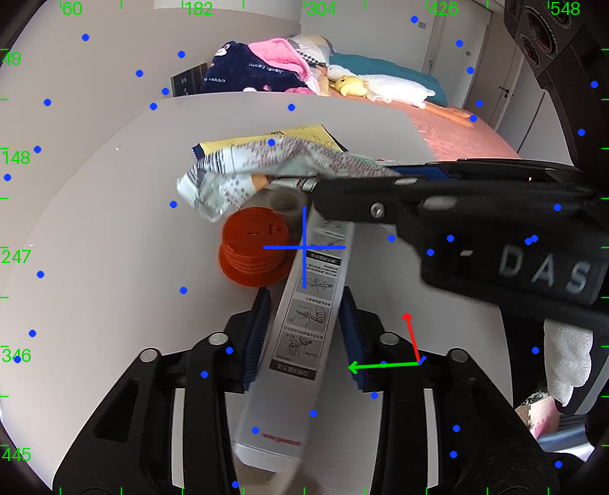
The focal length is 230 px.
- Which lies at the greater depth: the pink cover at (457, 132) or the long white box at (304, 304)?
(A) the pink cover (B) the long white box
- A
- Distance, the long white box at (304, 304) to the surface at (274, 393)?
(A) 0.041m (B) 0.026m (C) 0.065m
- A
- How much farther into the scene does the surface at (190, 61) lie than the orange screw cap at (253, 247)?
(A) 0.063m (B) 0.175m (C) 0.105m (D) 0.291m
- D
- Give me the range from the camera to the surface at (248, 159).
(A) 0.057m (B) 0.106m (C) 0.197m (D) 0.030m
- B
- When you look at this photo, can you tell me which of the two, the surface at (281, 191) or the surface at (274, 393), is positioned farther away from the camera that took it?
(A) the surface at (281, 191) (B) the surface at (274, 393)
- A
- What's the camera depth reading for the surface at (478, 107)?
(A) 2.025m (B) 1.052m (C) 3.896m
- A
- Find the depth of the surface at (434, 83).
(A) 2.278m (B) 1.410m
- B
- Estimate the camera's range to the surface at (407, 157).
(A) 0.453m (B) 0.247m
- B
